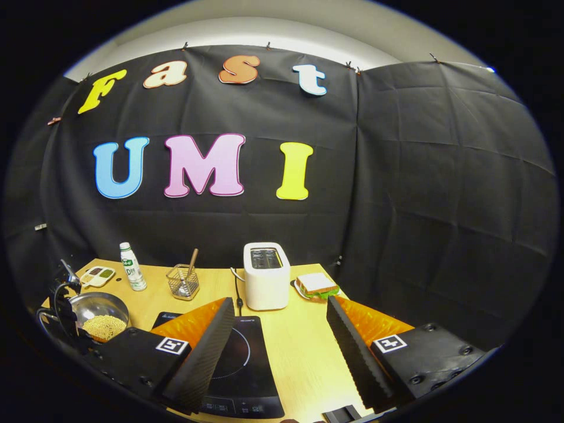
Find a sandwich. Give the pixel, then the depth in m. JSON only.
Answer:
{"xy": [316, 285], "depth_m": 0.548}

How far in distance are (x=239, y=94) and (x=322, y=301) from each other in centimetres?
105.9

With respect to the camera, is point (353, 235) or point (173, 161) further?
point (353, 235)

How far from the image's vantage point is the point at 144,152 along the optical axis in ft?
2.201

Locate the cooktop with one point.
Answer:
(241, 358)

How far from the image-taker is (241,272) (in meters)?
0.720

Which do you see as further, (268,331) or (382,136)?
(382,136)

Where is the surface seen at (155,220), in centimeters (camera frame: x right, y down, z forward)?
(-60.5, 4.2, 75.9)

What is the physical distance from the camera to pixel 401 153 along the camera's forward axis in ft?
2.413

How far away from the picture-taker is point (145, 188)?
71.2cm

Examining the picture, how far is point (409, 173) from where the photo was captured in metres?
0.706

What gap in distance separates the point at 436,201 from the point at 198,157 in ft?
3.470

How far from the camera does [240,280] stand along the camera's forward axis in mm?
666

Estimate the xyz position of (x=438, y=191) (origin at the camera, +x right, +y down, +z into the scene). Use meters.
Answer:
(0.655, -0.100, 0.582)

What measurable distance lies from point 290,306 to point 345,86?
53.12 inches

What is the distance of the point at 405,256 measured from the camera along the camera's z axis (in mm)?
710

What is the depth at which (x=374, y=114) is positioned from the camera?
0.846 m

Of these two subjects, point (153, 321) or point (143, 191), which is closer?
point (153, 321)

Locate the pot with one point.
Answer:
(100, 317)

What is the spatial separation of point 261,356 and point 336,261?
89.8cm
